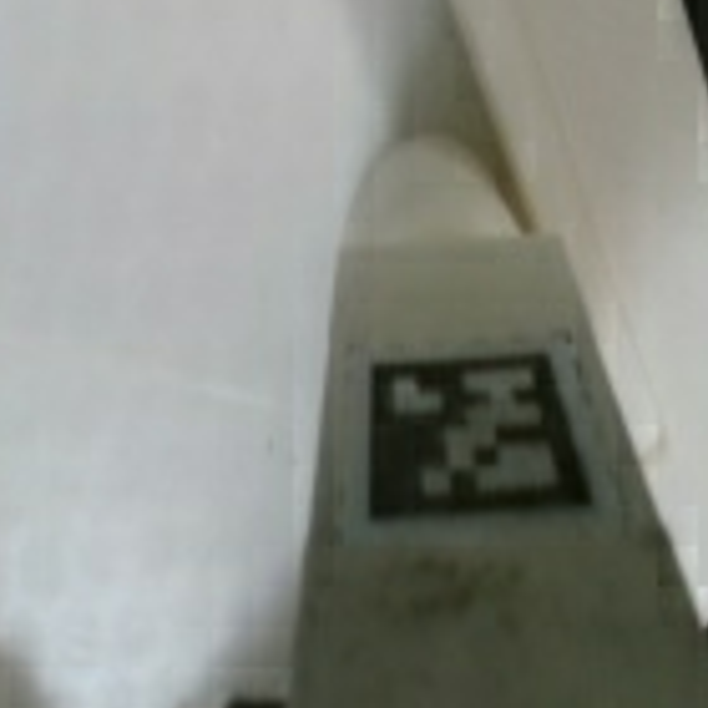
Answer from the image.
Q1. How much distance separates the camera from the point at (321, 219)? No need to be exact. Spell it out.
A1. One hundred forty-three millimetres.

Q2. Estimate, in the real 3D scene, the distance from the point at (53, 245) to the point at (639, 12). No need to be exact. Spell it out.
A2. Ninety-nine millimetres.

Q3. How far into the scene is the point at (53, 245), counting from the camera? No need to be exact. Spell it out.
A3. One hundred forty-three millimetres.

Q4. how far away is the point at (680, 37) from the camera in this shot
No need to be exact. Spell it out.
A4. One hundred thirteen millimetres.

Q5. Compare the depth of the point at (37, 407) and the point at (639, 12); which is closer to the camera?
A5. The point at (639, 12).

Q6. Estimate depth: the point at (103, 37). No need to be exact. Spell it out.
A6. One hundred thirty-seven millimetres.

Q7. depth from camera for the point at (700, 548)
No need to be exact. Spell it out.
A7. One hundred twenty-eight millimetres.

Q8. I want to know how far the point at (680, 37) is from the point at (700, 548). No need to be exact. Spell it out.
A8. Forty-seven millimetres.

